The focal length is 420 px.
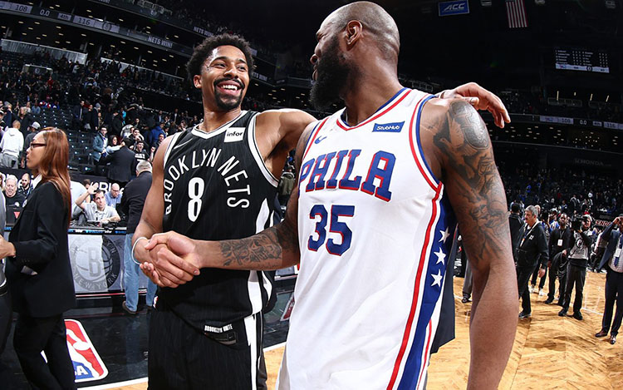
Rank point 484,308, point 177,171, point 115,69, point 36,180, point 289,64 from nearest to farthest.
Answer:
point 484,308 → point 177,171 → point 36,180 → point 115,69 → point 289,64

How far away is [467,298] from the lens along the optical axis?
7.32m

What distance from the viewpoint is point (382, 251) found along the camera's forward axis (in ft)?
3.63

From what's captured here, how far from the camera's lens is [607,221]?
68.3ft

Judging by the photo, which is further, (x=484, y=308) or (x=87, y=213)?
(x=87, y=213)

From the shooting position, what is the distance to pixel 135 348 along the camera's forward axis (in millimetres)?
4070

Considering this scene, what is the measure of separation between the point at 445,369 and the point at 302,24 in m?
34.7

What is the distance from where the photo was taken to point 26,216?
2.59 meters

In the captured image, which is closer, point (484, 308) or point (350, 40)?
point (484, 308)

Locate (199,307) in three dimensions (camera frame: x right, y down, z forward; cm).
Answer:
(-47, 47, 175)

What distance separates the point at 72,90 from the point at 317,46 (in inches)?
728

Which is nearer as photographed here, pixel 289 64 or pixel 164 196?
pixel 164 196

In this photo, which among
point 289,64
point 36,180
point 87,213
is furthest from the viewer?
point 289,64

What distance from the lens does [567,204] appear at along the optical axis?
81.3 feet

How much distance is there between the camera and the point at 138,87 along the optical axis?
24.2 metres

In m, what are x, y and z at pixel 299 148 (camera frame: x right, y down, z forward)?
(-0.05, -0.18, 1.62)

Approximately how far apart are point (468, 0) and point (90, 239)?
2904cm

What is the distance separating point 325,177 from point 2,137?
33.6 feet

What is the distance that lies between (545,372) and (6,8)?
30142 mm

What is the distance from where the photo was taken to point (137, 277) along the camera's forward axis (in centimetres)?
483

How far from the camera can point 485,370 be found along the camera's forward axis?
1.00 m

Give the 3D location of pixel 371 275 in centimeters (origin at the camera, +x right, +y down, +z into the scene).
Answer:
(16, 22, 111)

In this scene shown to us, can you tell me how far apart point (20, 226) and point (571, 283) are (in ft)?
26.6
